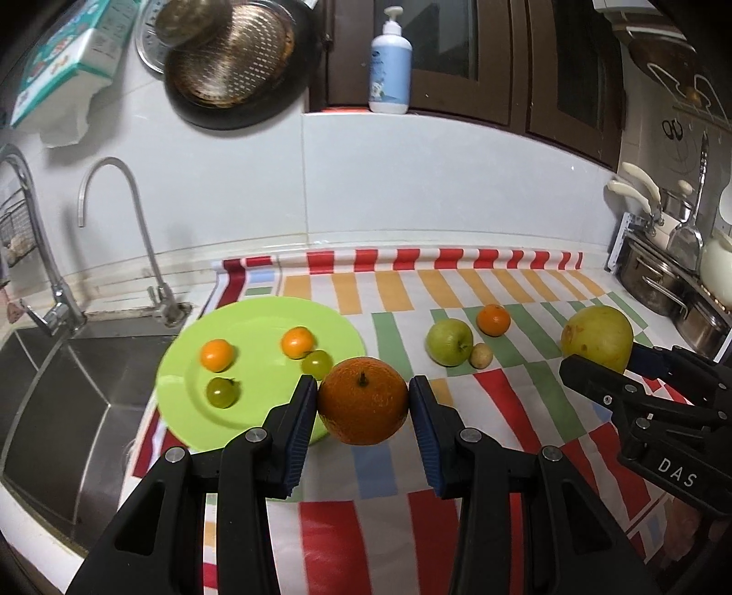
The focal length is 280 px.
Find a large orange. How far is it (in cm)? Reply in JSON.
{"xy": [363, 401], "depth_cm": 10.2}
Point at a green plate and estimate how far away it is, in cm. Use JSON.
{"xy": [256, 321], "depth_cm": 32.5}
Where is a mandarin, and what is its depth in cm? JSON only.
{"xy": [493, 319], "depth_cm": 31.0}
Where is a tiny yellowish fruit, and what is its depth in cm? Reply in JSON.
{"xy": [481, 356], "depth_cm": 26.7}
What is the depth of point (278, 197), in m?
0.377
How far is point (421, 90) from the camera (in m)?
0.354
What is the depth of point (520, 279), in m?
0.441
